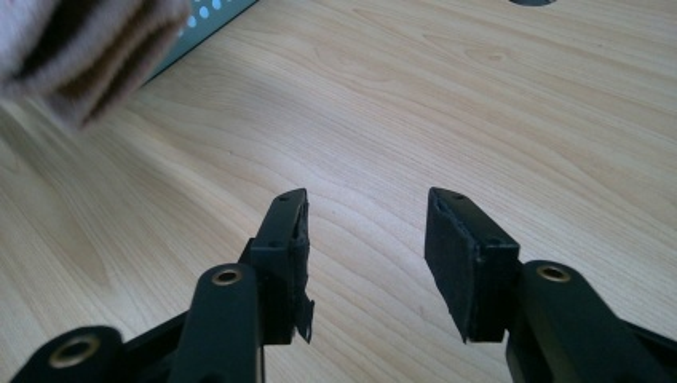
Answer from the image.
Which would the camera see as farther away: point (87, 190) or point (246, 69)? Point (246, 69).
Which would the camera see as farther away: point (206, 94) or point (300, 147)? Point (206, 94).
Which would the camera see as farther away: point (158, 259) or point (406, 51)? Point (406, 51).
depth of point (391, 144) 23.9 centimeters.
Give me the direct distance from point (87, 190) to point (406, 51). 26.7 centimeters.
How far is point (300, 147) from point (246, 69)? 10.5 centimeters.
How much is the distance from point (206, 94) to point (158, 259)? 14.3 centimeters.
